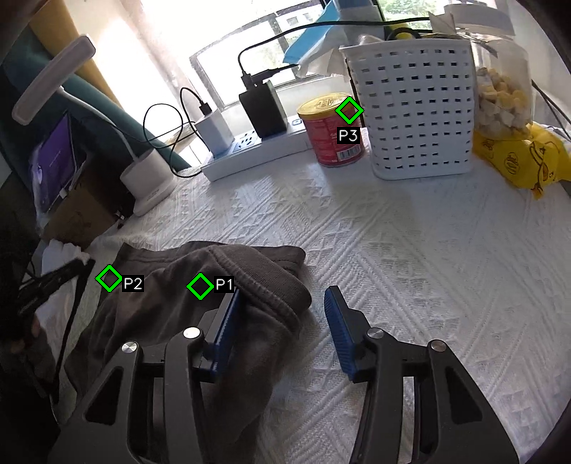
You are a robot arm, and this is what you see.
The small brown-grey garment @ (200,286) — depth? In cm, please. 14.0
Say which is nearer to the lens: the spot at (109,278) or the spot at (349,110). spot at (349,110)
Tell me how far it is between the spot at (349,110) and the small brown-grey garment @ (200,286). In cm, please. 18.9
